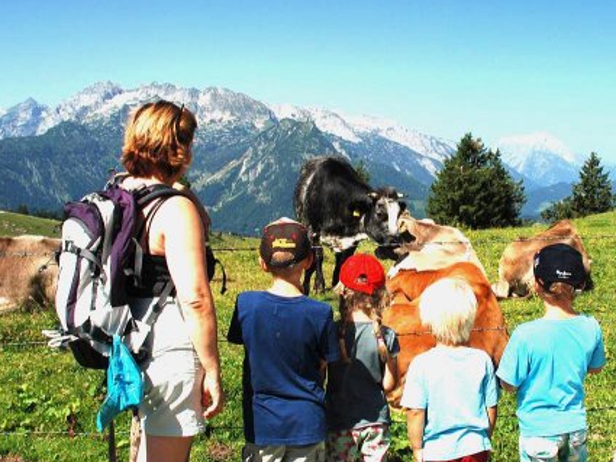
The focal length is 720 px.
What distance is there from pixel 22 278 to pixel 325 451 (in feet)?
36.6

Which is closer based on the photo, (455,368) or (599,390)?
(455,368)

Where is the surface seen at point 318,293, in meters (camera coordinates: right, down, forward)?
(0.23, 1.26, 14.61)

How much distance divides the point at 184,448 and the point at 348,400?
1205 mm

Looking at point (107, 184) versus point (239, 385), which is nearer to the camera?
point (107, 184)

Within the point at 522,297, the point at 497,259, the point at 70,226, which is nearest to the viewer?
the point at 70,226

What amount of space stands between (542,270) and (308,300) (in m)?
1.62

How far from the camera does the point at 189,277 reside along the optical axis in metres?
4.25

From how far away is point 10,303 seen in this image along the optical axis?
14670mm

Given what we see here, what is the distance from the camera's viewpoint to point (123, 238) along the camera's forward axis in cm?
430

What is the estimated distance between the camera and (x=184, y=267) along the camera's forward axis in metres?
4.25

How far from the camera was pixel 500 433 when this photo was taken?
7176mm

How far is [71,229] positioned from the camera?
14.3 ft

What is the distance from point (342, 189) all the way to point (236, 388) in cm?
848

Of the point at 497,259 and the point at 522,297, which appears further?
the point at 497,259

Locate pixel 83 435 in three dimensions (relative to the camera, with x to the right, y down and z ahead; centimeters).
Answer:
(-231, 213, 790)

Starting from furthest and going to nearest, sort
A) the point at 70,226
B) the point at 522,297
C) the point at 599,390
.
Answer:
the point at 522,297 > the point at 599,390 > the point at 70,226

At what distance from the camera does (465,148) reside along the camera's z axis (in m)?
57.8

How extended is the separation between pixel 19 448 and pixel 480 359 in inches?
203

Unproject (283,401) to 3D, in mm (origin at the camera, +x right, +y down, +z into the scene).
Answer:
(-153, 1130, 4824)

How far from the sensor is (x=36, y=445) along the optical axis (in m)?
7.77

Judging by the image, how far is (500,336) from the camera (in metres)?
7.98

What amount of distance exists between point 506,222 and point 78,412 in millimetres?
47554
